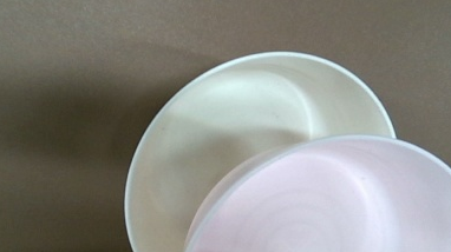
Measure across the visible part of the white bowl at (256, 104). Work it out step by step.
Actual size: about 12.9 cm
Edge pixels: (125, 212), (350, 72)
Size in pixels = sqrt((350 - 125)^2 + (212 - 72)^2) = 265 px
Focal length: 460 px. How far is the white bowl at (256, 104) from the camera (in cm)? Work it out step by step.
Depth = focal length * actual size / size in pixels = 460 * 12.9 / 265 = 22.4 cm
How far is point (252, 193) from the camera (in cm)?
18.9
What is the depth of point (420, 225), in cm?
17.6
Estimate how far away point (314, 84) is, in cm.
22.9
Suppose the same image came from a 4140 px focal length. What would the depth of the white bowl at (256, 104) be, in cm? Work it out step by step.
Depth = focal length * actual size / size in pixels = 4140 * 12.9 / 265 = 201.5 cm
